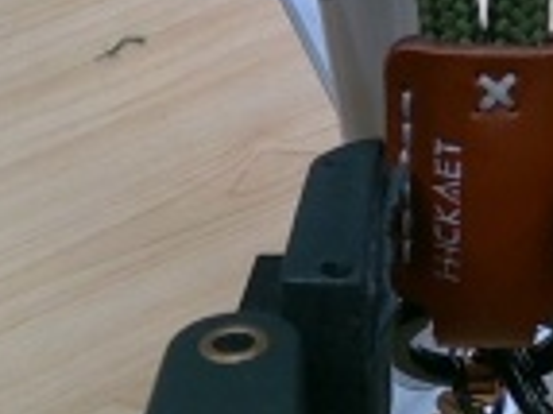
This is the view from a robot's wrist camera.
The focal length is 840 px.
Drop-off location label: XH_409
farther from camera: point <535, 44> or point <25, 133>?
point <25, 133>
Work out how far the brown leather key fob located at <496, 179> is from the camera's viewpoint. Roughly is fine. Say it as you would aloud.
eighty-seven millimetres
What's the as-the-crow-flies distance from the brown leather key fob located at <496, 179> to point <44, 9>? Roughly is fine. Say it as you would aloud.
two hundred ninety-eight millimetres
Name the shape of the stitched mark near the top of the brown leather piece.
It is shaped like an X.
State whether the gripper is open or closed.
It's unclear from this view, because only part of the gripper can be seen.
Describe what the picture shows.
A brown leather piece with light lettering and stitching, attached to green braided cord, sits beside dark gripper parts above a light wood-grain surface.
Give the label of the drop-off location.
The drop-off location label is XH_409.
